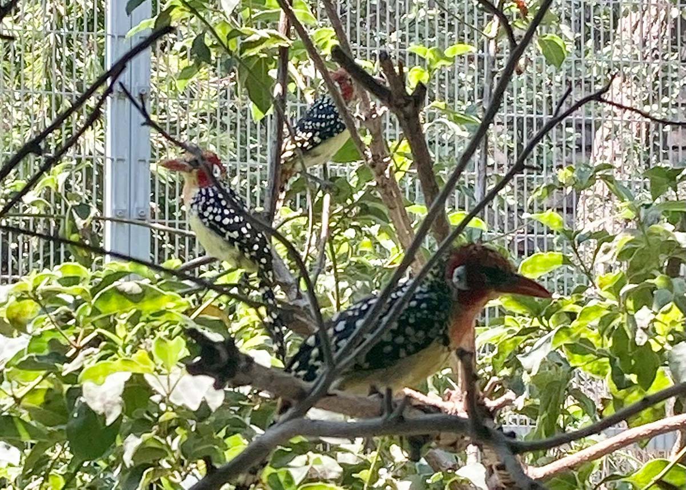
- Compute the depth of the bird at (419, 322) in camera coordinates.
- It's about 98.1cm away.
